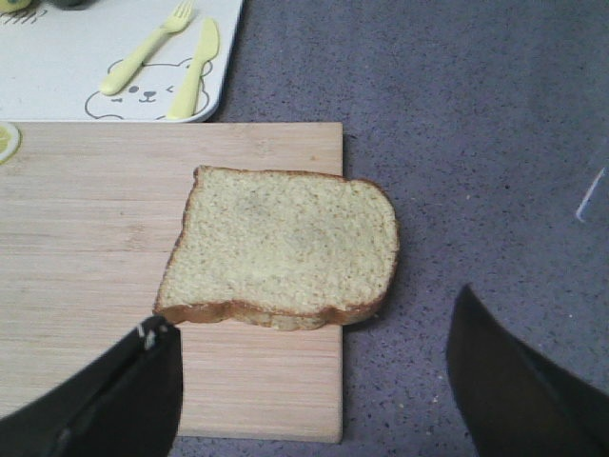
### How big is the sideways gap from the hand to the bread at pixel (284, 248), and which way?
left 1.5 centimetres

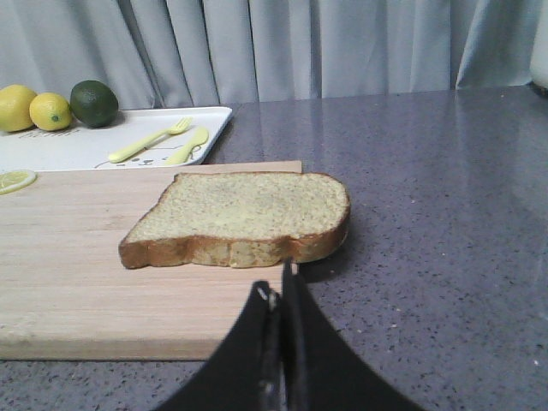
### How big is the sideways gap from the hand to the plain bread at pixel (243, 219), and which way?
left 2.2 centimetres

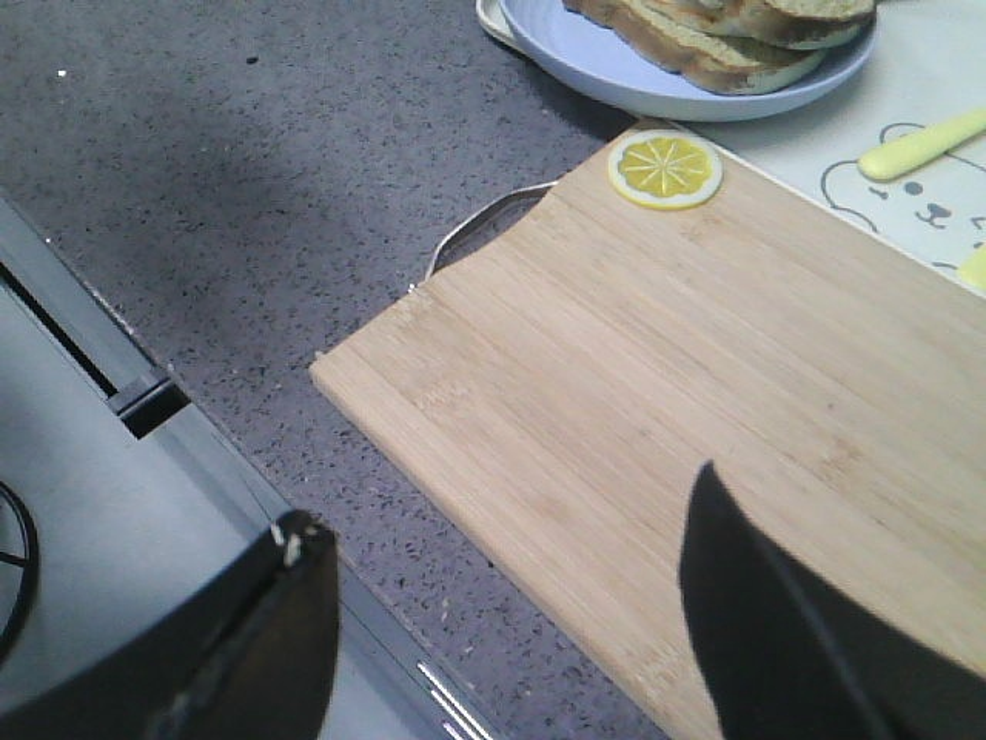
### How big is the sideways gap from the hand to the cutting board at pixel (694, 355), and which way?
right 8.5 centimetres

